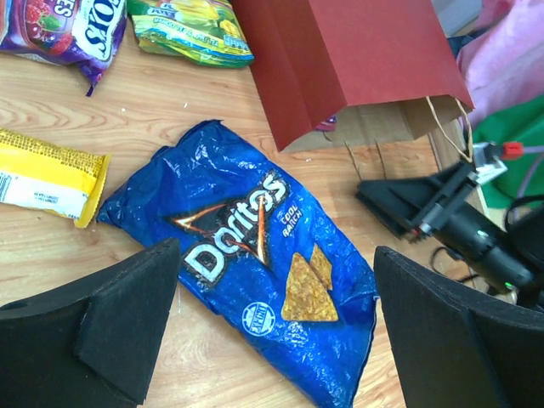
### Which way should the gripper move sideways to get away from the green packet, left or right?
right

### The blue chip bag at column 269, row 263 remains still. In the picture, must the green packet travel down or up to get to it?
down

